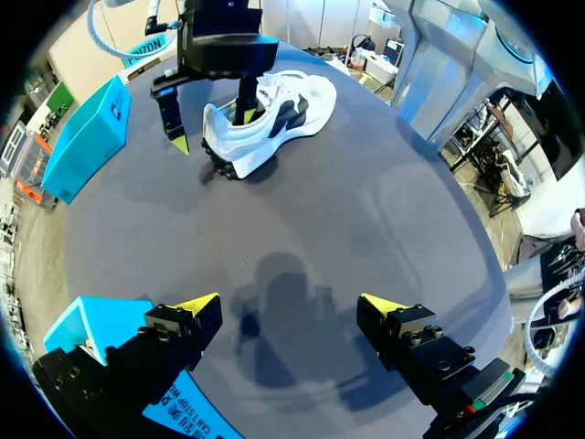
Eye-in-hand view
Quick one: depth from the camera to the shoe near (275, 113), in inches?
9.5 inches

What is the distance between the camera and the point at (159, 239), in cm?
26.3 centimetres

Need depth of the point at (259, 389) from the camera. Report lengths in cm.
19.6 centimetres

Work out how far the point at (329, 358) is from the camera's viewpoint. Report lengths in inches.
8.4 inches

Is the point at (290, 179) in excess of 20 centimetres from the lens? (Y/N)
Y

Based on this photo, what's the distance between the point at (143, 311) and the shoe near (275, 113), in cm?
34.2 centimetres

